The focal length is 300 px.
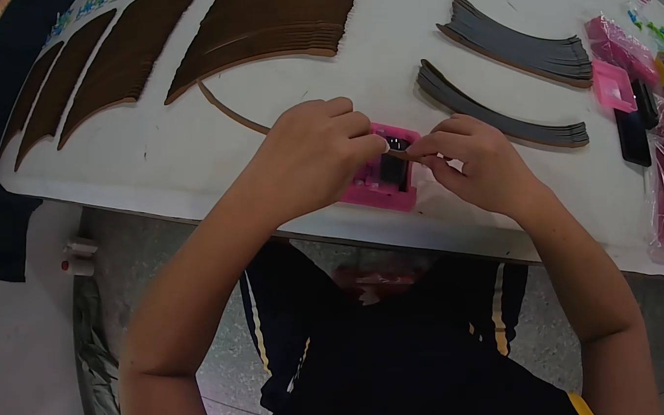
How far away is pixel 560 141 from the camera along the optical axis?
352 millimetres

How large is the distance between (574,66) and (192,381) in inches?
29.32

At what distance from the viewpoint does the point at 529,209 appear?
0.853 feet

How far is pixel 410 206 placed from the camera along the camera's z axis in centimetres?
34.7

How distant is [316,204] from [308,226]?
0.592 feet

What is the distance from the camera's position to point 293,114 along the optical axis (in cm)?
25.5

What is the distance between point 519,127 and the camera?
14.42 inches

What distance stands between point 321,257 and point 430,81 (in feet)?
2.602

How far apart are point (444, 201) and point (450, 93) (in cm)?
16.1

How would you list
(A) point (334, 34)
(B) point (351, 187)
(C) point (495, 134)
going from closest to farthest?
(C) point (495, 134) < (B) point (351, 187) < (A) point (334, 34)

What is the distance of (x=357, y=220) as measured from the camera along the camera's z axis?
0.414 meters

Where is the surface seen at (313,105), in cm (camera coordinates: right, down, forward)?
(-1.9, -9.2, 26.1)

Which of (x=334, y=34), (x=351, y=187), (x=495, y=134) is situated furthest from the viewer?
(x=334, y=34)

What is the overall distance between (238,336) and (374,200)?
37.95 inches

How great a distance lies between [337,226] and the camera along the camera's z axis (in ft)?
1.398

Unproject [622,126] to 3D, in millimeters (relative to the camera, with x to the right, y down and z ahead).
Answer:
(507, -160, 327)

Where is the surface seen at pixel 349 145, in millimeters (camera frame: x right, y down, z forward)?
(14, -52, 244)

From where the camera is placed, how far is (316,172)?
0.239 m

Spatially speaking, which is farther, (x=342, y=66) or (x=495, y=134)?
(x=342, y=66)

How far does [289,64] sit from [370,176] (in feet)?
0.776

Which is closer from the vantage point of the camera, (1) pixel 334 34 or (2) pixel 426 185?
(2) pixel 426 185

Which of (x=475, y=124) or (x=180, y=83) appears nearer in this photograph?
(x=475, y=124)

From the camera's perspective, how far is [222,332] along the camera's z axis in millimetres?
1064
